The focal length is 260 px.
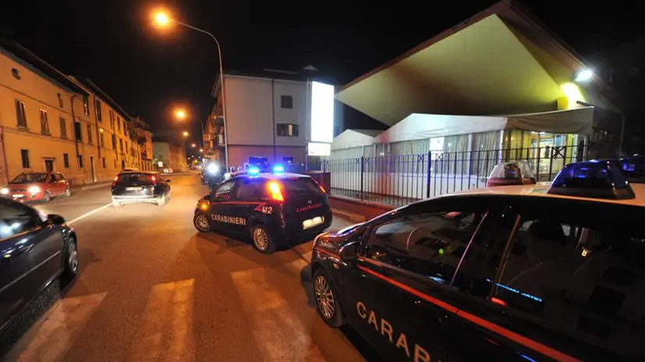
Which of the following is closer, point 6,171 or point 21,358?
point 21,358

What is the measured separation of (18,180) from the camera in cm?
1338

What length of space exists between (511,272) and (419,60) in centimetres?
1103

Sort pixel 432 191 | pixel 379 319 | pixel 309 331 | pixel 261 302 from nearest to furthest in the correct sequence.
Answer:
1. pixel 379 319
2. pixel 309 331
3. pixel 261 302
4. pixel 432 191

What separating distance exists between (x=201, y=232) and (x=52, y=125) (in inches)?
923

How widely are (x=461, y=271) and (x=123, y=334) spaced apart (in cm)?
341

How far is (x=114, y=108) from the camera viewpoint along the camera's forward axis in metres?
37.4

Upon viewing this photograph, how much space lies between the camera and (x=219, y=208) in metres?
6.35

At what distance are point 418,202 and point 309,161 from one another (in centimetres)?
2425

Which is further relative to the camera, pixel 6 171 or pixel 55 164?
pixel 55 164

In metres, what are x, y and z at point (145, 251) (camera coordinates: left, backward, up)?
(3.71, -5.54, -1.48)

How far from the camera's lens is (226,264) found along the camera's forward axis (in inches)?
189

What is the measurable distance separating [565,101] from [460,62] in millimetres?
3752

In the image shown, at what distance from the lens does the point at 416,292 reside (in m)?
1.82

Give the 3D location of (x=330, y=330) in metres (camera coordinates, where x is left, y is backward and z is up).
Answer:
(-0.09, -2.94, -1.67)

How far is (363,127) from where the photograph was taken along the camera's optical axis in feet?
74.7

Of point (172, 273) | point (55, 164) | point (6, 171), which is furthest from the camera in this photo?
point (55, 164)

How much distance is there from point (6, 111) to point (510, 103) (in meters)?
27.2

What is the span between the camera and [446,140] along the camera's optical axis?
9945mm

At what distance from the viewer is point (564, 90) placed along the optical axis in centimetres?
891

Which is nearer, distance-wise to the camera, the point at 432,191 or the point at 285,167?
the point at 432,191

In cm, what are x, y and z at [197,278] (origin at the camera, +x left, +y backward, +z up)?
(199, -422, -157)

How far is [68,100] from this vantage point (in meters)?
23.6
